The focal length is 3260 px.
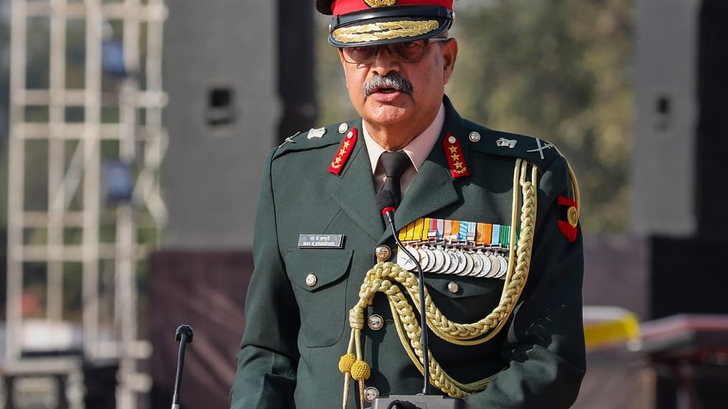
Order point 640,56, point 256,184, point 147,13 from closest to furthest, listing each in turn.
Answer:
1. point 256,184
2. point 640,56
3. point 147,13

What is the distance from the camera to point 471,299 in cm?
662

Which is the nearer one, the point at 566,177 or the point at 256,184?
the point at 566,177

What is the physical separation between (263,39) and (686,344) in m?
3.96

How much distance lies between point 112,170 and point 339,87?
25405mm

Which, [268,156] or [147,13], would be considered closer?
[268,156]

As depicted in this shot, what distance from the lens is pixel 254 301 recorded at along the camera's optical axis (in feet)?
22.8

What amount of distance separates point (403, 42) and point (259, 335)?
77cm

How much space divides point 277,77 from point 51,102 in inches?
574

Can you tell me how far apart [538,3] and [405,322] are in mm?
47653

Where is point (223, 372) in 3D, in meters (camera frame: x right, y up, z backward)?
(-0.79, -0.94, -18.33)

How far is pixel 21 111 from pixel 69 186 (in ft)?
14.0

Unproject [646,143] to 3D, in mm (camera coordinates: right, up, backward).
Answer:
(2028, 437, -23391)

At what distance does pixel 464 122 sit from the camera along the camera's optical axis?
7085mm

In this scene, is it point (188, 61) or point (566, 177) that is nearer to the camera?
point (566, 177)

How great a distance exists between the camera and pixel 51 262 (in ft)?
122

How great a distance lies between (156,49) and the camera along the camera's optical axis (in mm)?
35335

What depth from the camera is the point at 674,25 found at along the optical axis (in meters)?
22.9

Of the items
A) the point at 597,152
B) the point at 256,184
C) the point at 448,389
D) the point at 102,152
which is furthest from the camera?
the point at 102,152

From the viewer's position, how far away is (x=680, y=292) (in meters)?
22.0

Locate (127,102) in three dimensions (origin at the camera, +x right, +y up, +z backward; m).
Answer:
(-2.37, 1.02, -32.65)

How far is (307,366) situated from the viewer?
22.3 ft

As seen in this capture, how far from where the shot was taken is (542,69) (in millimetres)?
51462
